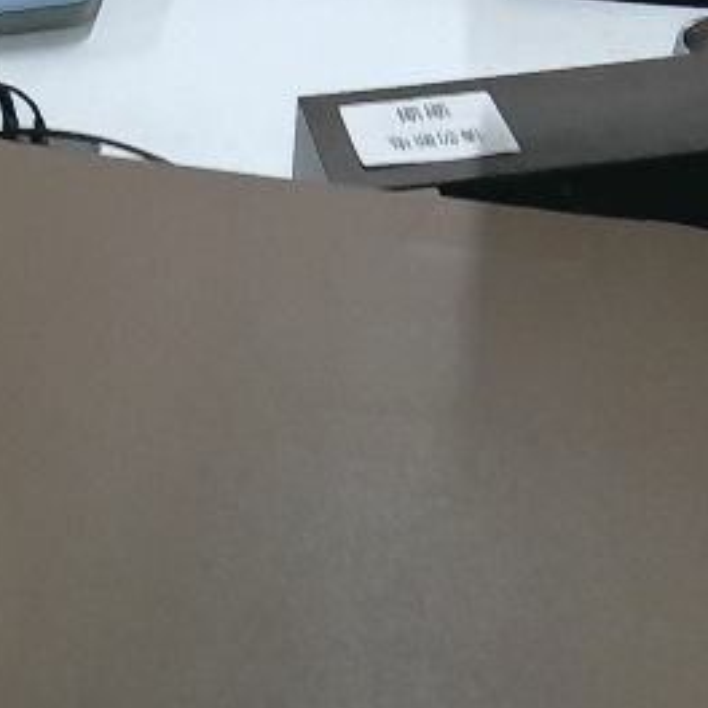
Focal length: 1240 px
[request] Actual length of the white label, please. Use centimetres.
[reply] 7.8
